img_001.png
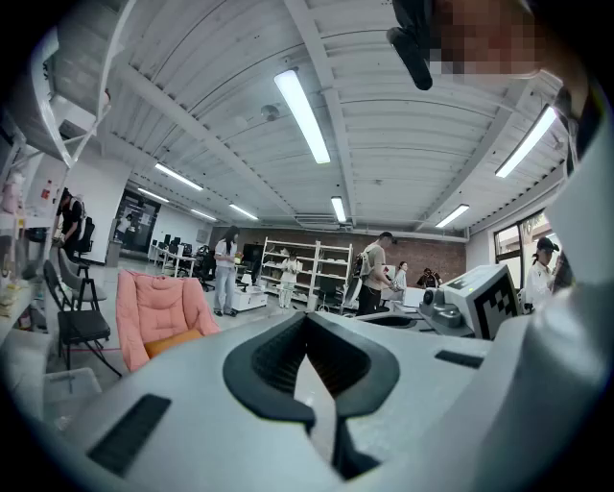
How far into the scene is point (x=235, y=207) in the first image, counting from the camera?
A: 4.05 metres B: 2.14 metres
A
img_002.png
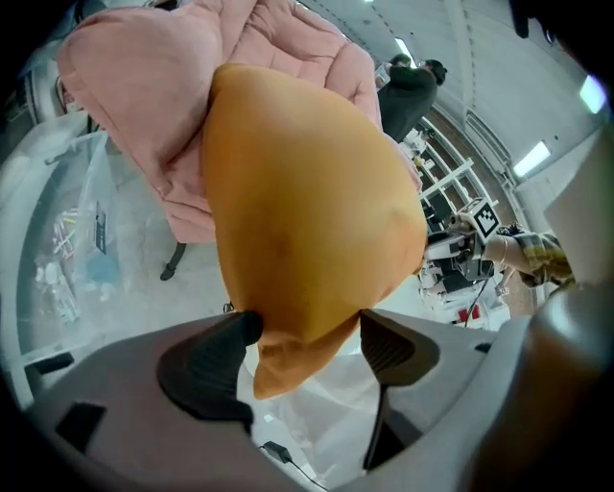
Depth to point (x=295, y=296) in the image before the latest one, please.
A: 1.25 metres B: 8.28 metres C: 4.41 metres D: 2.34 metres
C
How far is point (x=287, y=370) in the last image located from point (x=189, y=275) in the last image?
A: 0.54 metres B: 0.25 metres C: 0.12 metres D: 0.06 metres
A
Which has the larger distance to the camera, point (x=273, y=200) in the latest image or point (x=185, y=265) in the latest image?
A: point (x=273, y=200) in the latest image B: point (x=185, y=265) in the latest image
B
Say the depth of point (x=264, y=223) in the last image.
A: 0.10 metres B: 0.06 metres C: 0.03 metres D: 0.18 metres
A
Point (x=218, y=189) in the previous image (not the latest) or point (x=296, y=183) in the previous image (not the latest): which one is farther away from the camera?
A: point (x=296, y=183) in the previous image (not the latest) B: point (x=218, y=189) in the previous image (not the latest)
B
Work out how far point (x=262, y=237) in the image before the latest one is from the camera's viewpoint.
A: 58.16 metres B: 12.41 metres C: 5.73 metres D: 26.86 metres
C
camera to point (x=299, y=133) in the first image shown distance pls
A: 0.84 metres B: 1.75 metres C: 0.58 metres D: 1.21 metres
B
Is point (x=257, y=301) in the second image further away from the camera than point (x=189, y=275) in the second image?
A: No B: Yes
A
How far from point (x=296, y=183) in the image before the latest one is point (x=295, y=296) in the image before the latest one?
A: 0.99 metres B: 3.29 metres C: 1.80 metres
B
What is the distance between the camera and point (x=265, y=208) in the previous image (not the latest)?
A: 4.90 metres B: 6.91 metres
A
